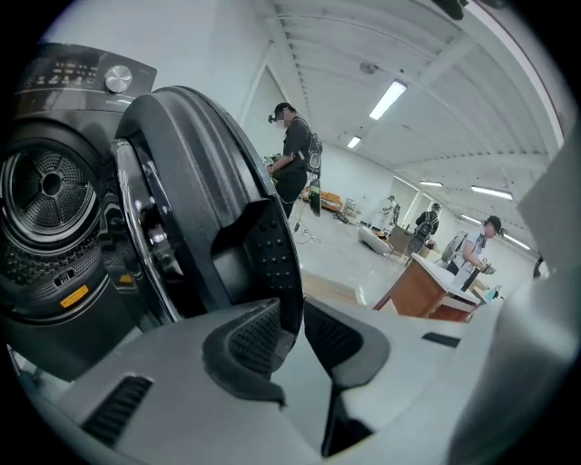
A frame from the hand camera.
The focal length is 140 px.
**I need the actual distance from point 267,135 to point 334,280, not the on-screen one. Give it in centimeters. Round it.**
roughly 275 cm

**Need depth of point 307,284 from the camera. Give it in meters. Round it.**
roughly 1.10 m

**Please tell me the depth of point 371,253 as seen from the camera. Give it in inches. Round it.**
roughly 110 in

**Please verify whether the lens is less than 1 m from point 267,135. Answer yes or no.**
no

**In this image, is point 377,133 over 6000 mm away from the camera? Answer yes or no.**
no

